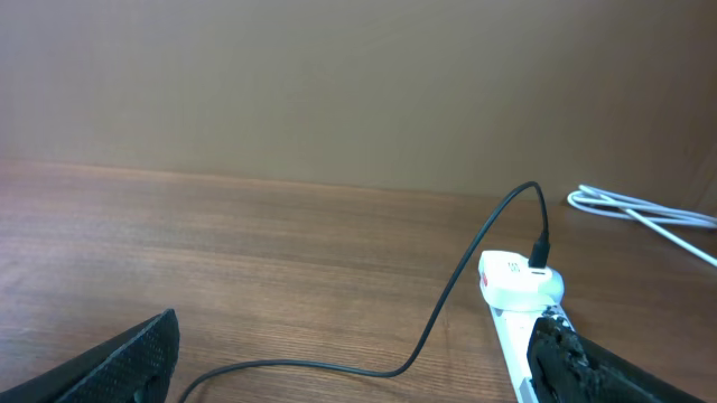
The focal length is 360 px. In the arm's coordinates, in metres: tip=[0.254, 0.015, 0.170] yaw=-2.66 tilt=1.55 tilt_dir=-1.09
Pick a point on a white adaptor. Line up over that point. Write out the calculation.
White adaptor: pixel (521, 289)
Where the gripper would land: below the image
Error right in the image ≈ 0.155 m
Error up in the image ≈ 0.188 m
Image right, in the arm's axes = (cos(yaw), sin(yaw)) = (cos(-2.66), sin(-2.66)) = (-0.886, -0.463)
Image up, in the arm's axes = (-sin(yaw), cos(yaw)) = (0.463, -0.886)
Move = error right × image right + error up × image up = 0.155 × (-0.886, -0.463) + 0.188 × (0.463, -0.886) = (-0.050, -0.238) m
Goal = tip + move = (0.254, 0.015) + (-0.050, -0.238) = (0.204, -0.223) m
Distance to move = √((-0.050)² + (-0.238)²) = 0.243 m
Already lined up (within 0.02 m)? 0.243 ≥ 0.02, so no
